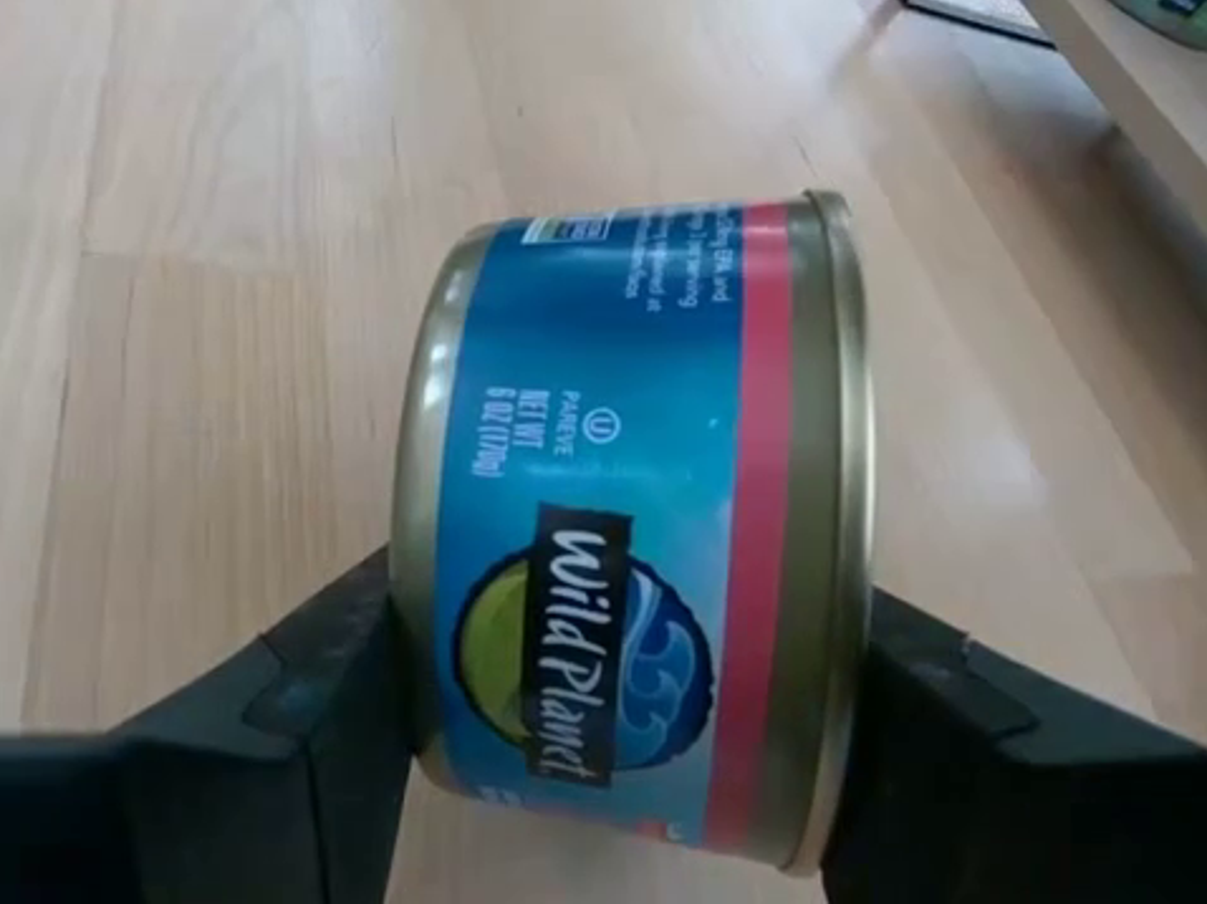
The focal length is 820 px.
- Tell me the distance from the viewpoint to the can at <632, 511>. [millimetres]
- 76 mm
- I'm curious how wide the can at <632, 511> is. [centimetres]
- 4.5 cm
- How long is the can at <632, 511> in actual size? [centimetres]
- 6.8 cm
